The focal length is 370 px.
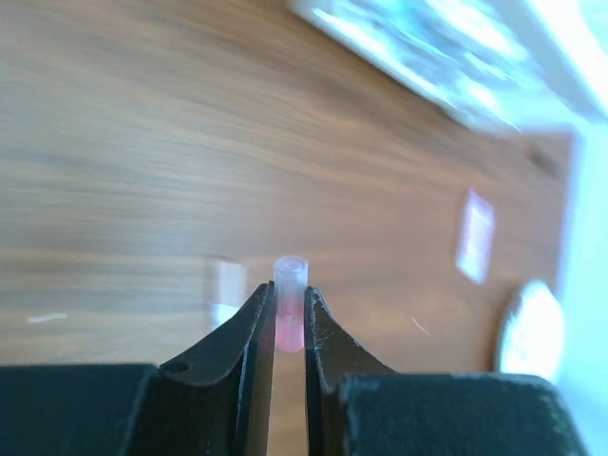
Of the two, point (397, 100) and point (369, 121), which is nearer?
point (369, 121)

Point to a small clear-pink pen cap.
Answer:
[292,302]

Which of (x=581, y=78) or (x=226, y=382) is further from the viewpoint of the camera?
(x=581, y=78)

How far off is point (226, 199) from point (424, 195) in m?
0.233

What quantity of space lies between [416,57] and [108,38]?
0.225 metres

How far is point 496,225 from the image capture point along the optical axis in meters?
0.514

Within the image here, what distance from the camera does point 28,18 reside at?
188 millimetres

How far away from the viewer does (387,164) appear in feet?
1.189

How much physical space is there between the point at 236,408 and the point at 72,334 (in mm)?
191

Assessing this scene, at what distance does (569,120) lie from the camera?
32.4 centimetres

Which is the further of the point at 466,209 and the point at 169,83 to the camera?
the point at 466,209

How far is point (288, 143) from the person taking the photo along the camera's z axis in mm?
290

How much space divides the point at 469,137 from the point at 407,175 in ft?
0.429

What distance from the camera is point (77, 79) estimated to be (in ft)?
0.662

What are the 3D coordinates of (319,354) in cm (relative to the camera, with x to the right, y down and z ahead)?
(0.2, 2.7, 8.0)

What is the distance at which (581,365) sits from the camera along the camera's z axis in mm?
703

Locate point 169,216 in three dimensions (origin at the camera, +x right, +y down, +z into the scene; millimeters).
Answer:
(-91, -10, 239)

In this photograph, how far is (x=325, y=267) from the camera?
32.5 centimetres
